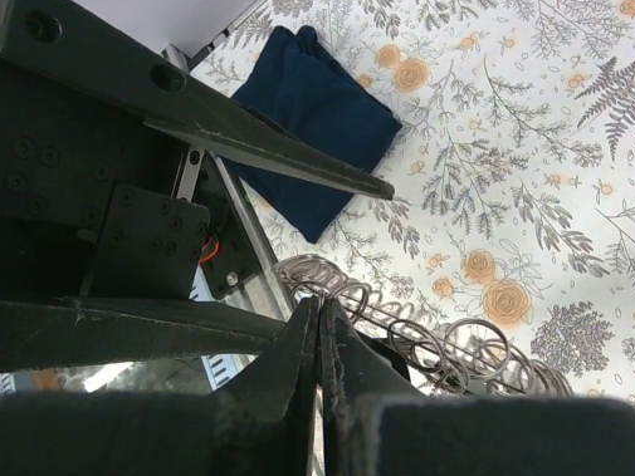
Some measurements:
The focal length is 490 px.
Looking through the camera, the point at (252, 42) is about 0.659 m away.
Along the camera's viewing axis, the point at (180, 49) is 0.756 m out.
Looking at the point at (117, 343) and the point at (216, 37), what sits nearer the lens is the point at (117, 343).
Depth comparison of the point at (161, 103) and the point at (356, 21): the farther is the point at (356, 21).
The point at (558, 274) has a depth from the camera of 0.413 m.
